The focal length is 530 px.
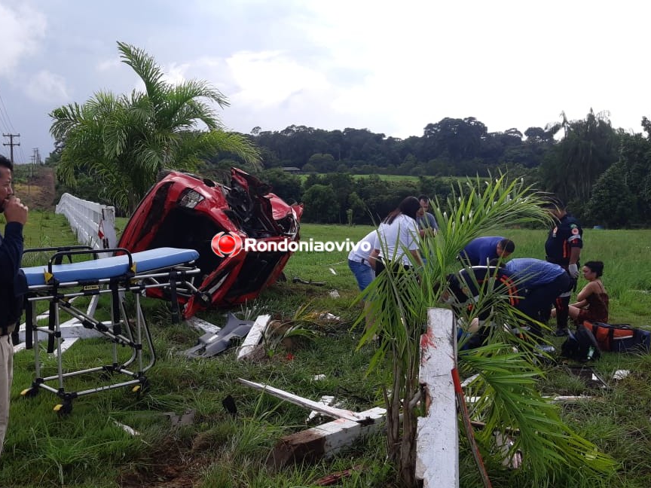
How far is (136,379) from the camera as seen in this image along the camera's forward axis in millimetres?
4110

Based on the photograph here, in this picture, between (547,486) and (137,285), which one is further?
(137,285)

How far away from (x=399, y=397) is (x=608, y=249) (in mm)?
14616

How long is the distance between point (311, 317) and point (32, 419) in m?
3.18

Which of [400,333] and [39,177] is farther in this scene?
[39,177]

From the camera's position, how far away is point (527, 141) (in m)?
60.3

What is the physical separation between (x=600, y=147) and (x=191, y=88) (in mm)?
50765

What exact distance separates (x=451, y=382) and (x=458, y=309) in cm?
62

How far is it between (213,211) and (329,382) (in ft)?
9.82

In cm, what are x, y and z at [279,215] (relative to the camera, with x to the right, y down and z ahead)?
(-73, -46, 842)

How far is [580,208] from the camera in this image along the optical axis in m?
43.8

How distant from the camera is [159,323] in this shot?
638cm

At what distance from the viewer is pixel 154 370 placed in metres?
4.49

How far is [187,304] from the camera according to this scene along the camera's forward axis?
246 inches

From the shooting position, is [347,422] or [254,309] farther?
[254,309]

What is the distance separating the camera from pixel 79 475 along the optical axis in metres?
2.98

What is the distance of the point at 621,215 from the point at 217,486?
148ft

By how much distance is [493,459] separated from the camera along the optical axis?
2.98m

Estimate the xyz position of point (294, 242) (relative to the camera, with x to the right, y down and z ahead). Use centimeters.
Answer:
(-46, -3, 768)

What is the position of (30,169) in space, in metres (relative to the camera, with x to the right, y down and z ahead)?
(-32.82, -8.26, 57.18)

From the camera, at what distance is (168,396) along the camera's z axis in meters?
4.10

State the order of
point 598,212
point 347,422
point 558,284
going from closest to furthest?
point 347,422, point 558,284, point 598,212

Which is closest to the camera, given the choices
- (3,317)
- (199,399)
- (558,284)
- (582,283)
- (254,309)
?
(3,317)
